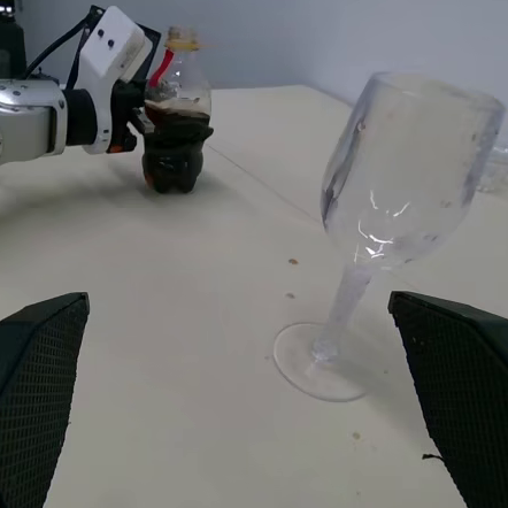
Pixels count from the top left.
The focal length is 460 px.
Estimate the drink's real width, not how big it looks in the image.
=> about 62 millimetres
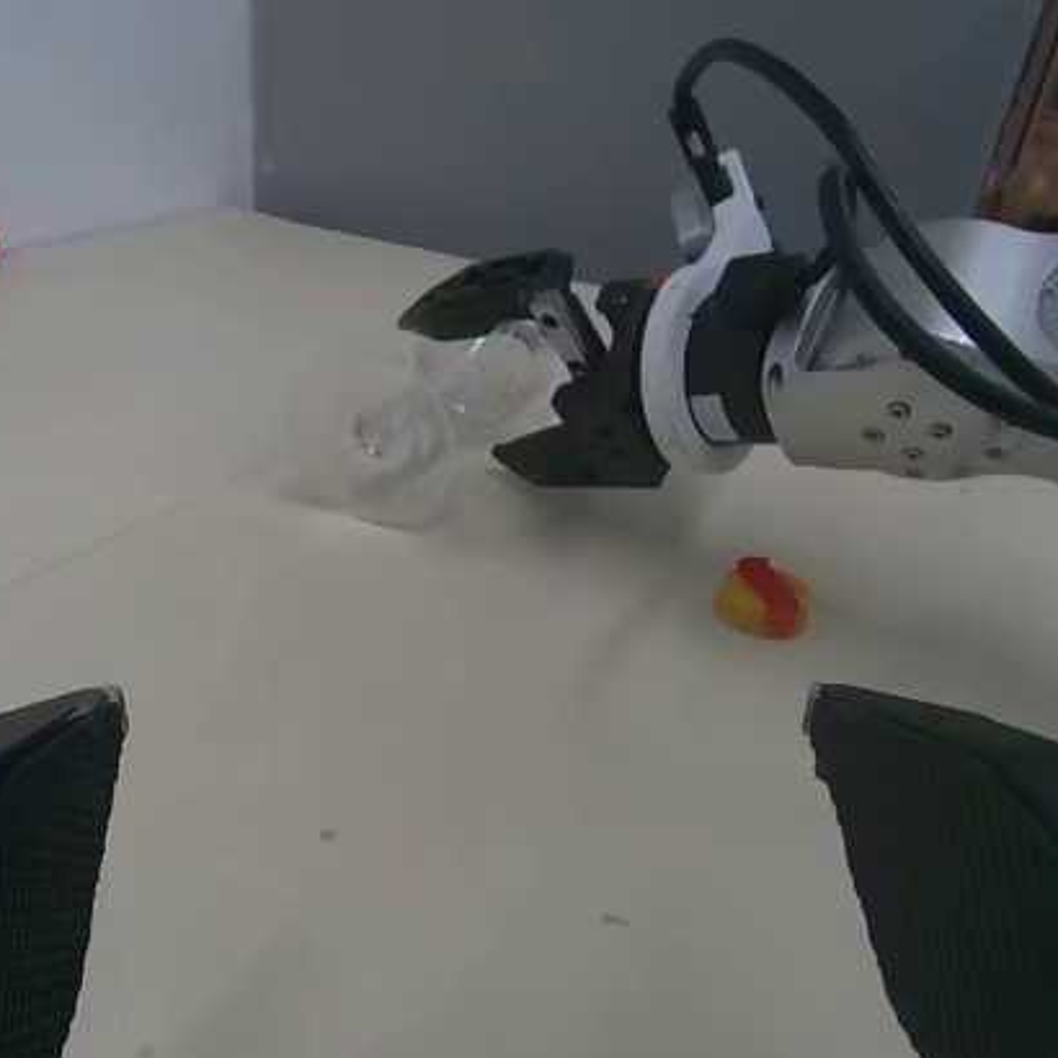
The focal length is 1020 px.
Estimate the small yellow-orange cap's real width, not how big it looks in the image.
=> about 30 millimetres
